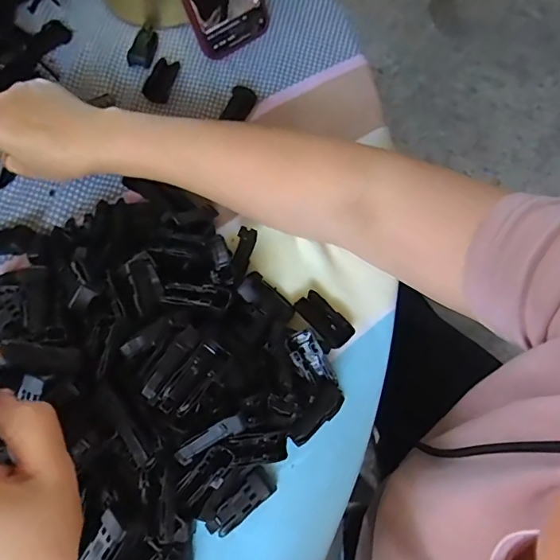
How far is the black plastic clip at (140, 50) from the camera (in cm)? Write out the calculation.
Endpoints: (149, 28), (136, 66)
True span ~ 4.0 cm
Span in pixels = sqrt((149 - 136)**2 + (66 - 28)**2) = 40 px
Focal length ~ 470 px
Distance = focal length * true span / span in pixels = 470 * 4.0 / 40 = 47.0 cm
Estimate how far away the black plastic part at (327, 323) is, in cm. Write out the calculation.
Endpoints: (302, 297), (343, 345)
True span ~ 4.7 cm
Span in pixels = sqrt((343 - 302)**2 + (345 - 297)**2) = 63 px
Distance = focal length * true span / span in pixels = 470 * 4.7 / 63 = 35.1 cm
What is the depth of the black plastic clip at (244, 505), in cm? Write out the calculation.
Endpoints: (208, 530), (270, 473)
True span ~ 5.4 cm
Span in pixels = sqrt((270 - 208)**2 + (530 - 473)**2) = 84 px
Distance = focal length * true span / span in pixels = 470 * 5.4 / 84 = 30.2 cm
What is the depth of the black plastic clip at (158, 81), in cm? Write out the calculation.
Endpoints: (165, 58), (149, 101)
True span ~ 4.3 cm
Span in pixels = sqrt((165 - 149)**2 + (101 - 58)**2) = 46 px
Distance = focal length * true span / span in pixels = 470 * 4.3 / 46 = 43.9 cm
